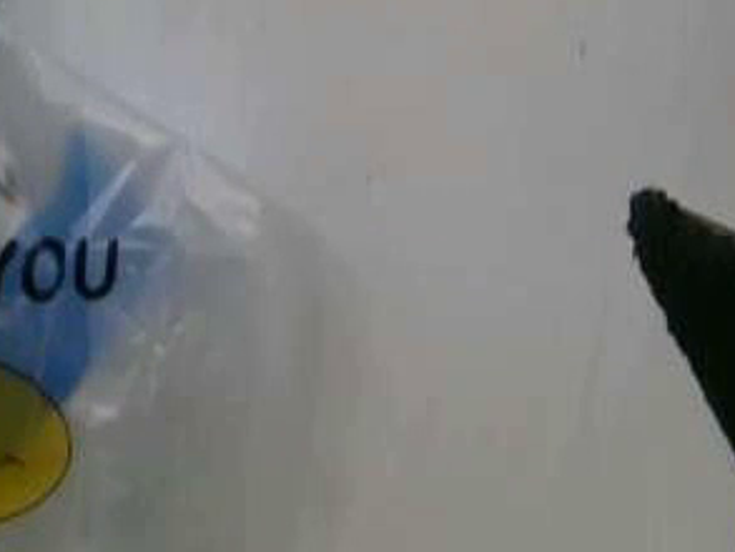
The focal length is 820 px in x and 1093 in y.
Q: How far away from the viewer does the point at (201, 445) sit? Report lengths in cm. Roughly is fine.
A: 52 cm.
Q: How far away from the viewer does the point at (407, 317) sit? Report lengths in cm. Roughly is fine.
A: 53 cm.
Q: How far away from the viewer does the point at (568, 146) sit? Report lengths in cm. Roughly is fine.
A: 52 cm.
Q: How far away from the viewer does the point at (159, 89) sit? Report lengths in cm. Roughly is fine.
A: 46 cm.
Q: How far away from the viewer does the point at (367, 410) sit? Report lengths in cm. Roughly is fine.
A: 54 cm.
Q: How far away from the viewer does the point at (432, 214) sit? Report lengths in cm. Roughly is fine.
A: 51 cm.
